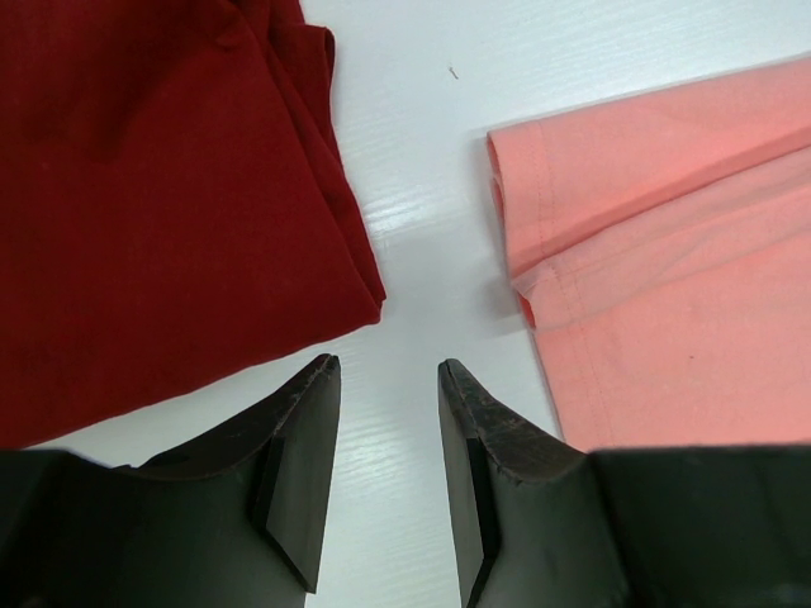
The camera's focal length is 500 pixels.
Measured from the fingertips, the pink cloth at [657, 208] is 159 millimetres away.
